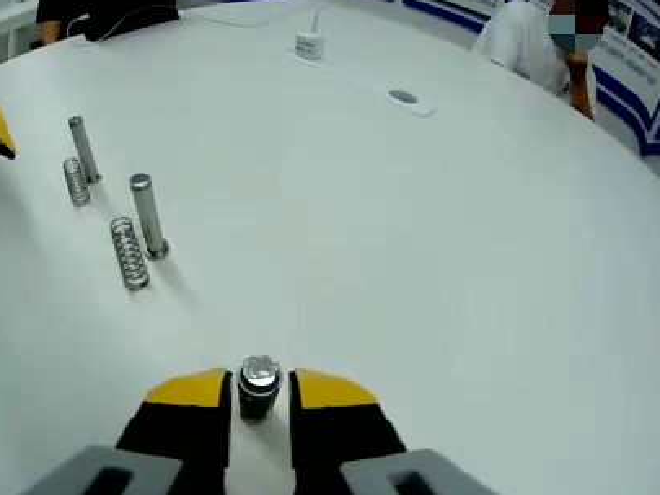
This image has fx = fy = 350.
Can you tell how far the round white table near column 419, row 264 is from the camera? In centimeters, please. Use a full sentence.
From the lens, the round white table near column 419, row 264 is about 23.0 centimeters away.

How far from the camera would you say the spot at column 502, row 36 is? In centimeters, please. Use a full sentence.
The estimated depth of the spot at column 502, row 36 from the camera is 82.8 centimeters.

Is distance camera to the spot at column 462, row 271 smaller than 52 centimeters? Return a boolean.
True

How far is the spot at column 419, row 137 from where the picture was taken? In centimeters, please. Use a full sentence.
Along the camera's viewing axis, the spot at column 419, row 137 is 35.4 centimeters out.

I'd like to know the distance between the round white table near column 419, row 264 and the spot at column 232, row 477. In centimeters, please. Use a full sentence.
In the real scene, the round white table near column 419, row 264 and the spot at column 232, row 477 are separated by 17.2 centimeters, point to point.

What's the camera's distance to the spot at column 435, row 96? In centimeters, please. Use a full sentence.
The spot at column 435, row 96 has a depth from the camera of 45.7 centimeters.

